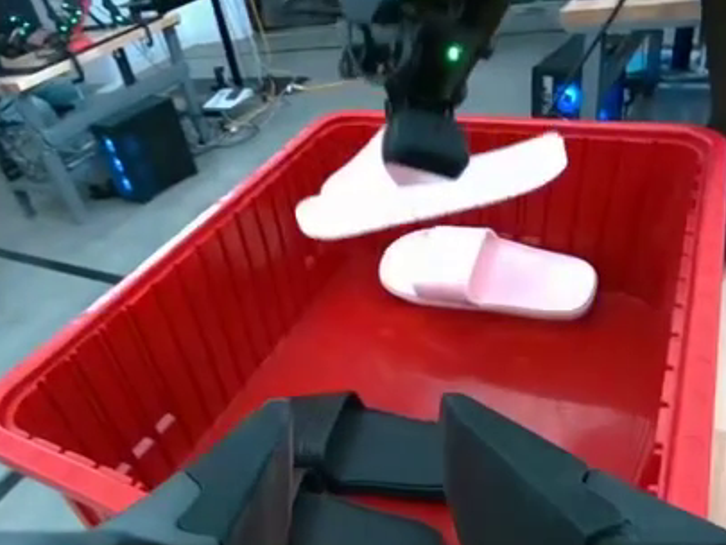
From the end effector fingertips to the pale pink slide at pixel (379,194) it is 42 centimetres.
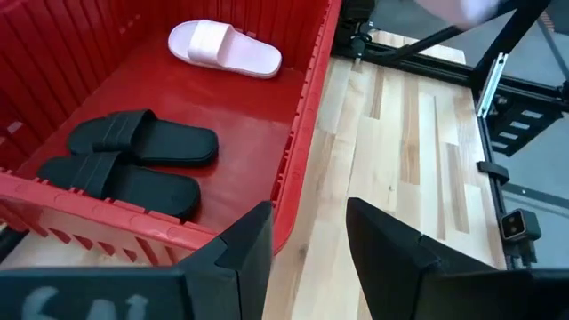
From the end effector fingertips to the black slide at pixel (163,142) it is 44 centimetres.
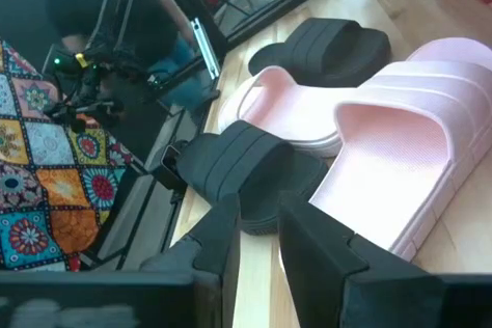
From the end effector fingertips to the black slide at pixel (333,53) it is 34 centimetres.
